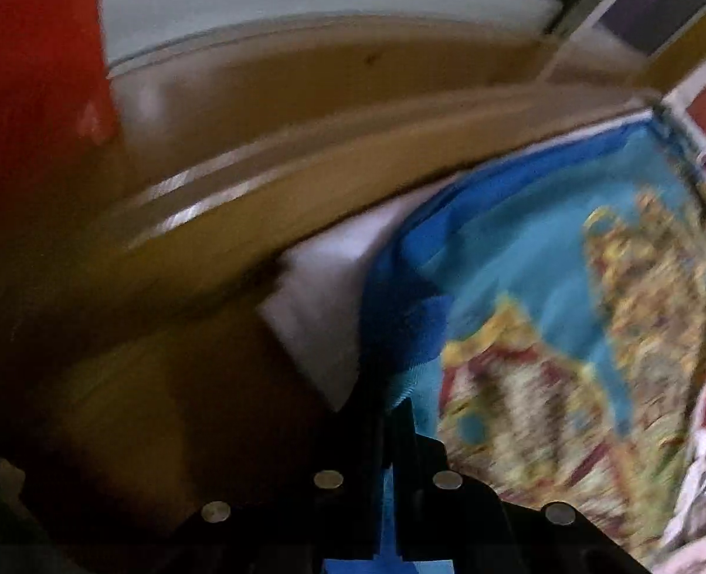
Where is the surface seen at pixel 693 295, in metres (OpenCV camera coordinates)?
(0.527, -0.001, 0.374)

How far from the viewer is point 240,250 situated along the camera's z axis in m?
0.19

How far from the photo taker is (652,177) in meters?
0.47

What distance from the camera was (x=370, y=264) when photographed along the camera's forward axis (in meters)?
0.22

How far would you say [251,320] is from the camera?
0.638ft

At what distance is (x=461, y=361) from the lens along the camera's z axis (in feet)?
0.71

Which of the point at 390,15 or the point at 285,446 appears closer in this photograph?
the point at 285,446

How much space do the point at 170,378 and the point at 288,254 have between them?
95 mm

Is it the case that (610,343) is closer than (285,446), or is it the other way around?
(285,446)

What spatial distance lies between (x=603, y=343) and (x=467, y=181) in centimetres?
18.9

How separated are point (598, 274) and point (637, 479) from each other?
0.21m

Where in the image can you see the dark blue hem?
(420, 331)

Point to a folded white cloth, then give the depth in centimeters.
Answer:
[326, 302], 20.1 centimeters

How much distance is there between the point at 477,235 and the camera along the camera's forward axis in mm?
246

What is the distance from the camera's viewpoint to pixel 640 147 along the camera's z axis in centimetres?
51.3

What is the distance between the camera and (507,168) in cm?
29.1

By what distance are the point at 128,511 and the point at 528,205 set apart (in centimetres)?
36.2

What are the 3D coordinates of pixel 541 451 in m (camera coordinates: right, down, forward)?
(0.132, 0.115, 0.210)

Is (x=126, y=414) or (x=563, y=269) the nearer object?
(x=126, y=414)
